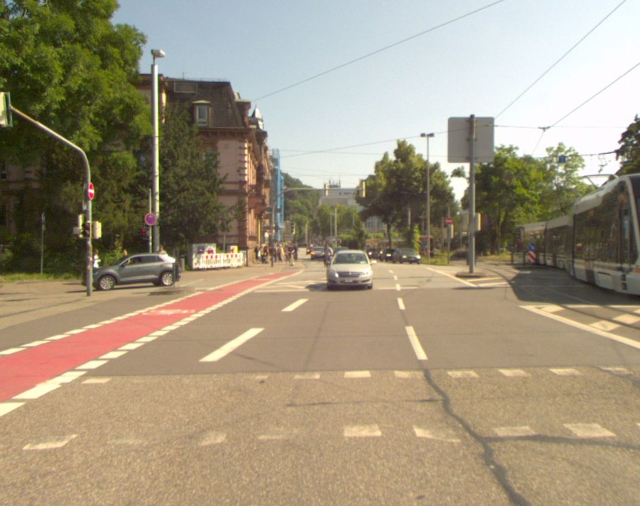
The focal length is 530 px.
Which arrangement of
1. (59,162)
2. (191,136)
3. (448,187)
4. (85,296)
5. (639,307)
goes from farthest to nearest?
(448,187), (191,136), (59,162), (85,296), (639,307)

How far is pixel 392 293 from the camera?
2018 cm

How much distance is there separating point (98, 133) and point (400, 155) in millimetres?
35035

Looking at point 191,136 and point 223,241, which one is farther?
point 223,241

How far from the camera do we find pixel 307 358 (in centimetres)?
838

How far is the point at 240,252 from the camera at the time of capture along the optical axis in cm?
3706

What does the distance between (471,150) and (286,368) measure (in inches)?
864

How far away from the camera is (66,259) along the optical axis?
29.4m

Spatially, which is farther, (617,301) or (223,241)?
(223,241)

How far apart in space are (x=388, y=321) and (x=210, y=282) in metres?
16.0

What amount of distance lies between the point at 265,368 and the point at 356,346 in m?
2.32

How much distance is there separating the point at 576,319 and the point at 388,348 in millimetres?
5978

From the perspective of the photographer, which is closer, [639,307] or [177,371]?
[177,371]

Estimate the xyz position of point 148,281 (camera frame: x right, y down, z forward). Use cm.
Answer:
(-755, 125, 2332)

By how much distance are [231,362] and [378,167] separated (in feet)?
204

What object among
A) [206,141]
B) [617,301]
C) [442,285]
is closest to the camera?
[617,301]

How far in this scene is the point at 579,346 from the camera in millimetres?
8658

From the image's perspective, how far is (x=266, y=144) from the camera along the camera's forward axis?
2631 inches

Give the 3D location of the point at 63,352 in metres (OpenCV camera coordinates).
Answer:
(-4.22, 1.64, 8.73)

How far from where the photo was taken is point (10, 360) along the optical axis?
845 cm

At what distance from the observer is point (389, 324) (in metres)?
11.9

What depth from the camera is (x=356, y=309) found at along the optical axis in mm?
14730

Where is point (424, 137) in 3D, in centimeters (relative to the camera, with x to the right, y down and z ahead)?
(1000, -1100, 4983)
